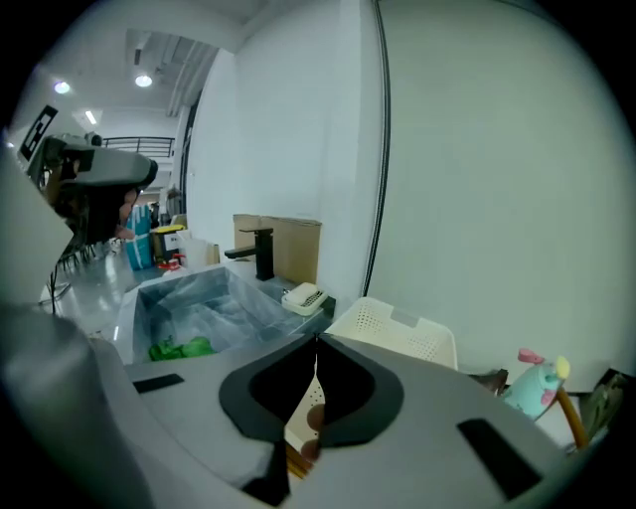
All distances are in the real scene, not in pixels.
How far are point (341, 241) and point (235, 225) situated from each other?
2.199 feet

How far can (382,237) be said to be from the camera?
0.539 metres

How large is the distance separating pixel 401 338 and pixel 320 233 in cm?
37.7

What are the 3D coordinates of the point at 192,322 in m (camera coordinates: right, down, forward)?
(-0.427, 0.222, 0.393)

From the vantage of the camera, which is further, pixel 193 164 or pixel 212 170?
pixel 193 164

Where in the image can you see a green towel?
[182,348]

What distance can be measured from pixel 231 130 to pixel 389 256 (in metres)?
1.206

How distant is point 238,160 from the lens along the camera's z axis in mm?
702

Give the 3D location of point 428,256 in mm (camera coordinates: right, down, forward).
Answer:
(385, 0, 454)

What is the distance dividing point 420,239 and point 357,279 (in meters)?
0.272

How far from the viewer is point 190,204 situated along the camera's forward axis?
1.529 m

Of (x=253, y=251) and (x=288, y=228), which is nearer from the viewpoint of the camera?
(x=253, y=251)

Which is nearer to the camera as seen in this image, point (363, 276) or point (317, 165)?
point (317, 165)

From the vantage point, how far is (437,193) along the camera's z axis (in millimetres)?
397

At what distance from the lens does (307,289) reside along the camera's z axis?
0.404m

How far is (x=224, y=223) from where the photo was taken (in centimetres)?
91.0

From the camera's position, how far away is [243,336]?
15.64 inches

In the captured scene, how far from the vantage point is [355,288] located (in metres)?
0.552
